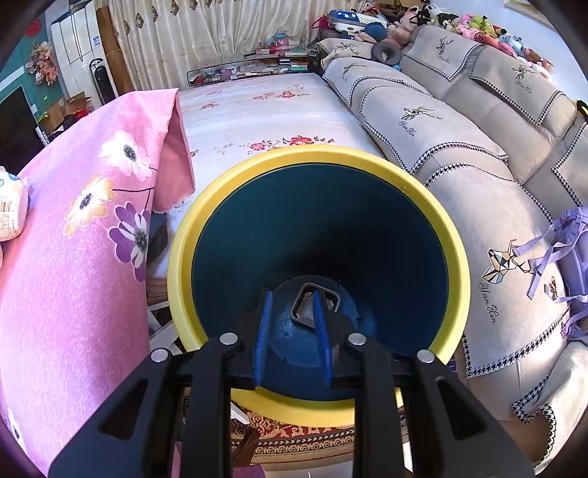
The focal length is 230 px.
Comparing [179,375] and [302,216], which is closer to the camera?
[179,375]

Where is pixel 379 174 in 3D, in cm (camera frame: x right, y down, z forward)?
(8.9, -6.7, 21.0)

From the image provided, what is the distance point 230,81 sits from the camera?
1.73m

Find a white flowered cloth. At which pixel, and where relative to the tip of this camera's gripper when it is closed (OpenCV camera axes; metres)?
[257,117], offset (-0.213, -0.794, 1.103)

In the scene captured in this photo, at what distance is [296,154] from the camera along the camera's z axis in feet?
0.70

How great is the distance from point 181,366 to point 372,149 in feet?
3.84

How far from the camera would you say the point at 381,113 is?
2.836 ft

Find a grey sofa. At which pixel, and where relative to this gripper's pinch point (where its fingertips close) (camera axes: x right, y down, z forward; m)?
(459, 128), offset (0.692, -0.498, 0.524)

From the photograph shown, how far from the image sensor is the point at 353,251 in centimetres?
29.9

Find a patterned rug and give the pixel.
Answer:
(294, 437)

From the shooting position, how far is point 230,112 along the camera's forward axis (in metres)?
1.30

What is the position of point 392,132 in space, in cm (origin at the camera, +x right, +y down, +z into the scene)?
(42.6, -45.5, 81.0)

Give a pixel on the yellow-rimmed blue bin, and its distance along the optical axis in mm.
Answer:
(220, 191), 193 mm

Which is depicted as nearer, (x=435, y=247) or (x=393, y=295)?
(x=435, y=247)

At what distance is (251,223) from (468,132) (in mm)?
985

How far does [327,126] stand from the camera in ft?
3.78

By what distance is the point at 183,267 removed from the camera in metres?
0.15

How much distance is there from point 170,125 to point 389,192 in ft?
1.18

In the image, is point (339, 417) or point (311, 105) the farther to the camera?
point (311, 105)

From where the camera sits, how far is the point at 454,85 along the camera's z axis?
0.86 m

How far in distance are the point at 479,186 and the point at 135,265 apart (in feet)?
2.66
